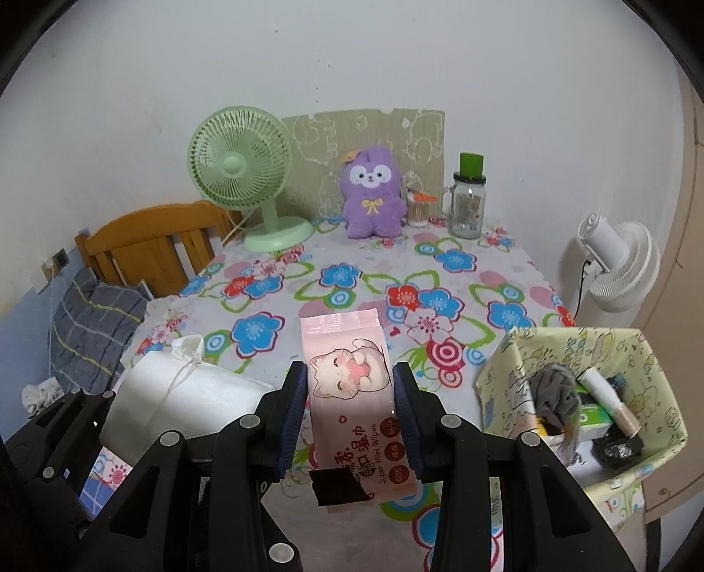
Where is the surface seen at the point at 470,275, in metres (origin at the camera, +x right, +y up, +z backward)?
(0.209, 0.045, -0.437)

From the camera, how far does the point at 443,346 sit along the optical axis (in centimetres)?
32.1

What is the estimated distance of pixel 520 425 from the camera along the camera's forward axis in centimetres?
14.2

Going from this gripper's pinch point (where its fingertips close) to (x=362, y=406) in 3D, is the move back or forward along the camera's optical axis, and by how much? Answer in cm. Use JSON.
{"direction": "back", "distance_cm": 2.2}

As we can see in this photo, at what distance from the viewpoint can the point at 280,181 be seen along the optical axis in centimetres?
46.8

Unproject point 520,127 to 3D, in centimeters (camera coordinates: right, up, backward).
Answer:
(43.1, 43.8, -47.7)

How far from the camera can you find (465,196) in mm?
495

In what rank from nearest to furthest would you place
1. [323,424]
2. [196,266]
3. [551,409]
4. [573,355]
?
[323,424]
[551,409]
[573,355]
[196,266]

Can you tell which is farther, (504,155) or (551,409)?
(504,155)

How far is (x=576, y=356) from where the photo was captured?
195 millimetres

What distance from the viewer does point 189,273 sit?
84.9 cm

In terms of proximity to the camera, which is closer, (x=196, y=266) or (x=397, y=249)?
(x=397, y=249)

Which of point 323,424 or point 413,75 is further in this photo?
point 413,75

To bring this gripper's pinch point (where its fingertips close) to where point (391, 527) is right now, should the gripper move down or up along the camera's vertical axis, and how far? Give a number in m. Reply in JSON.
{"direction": "down", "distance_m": 0.151}

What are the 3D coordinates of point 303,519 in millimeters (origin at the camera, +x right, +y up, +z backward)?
(-40, -187, -174)

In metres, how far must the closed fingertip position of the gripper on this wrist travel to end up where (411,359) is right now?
0.196

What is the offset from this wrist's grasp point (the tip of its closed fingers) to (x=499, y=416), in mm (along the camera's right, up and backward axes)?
(120, -57, -52)

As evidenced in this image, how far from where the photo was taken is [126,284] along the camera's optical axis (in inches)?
34.76

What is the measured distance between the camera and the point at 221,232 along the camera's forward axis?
70.2cm

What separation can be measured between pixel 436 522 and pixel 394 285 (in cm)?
34.2

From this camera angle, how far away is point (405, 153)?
58.0cm

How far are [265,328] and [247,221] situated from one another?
0.476 m

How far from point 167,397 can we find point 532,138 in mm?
821

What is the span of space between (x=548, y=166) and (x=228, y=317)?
835 millimetres

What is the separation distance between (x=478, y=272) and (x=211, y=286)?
502 millimetres

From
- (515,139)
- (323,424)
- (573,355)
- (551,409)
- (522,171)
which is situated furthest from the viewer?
(522,171)
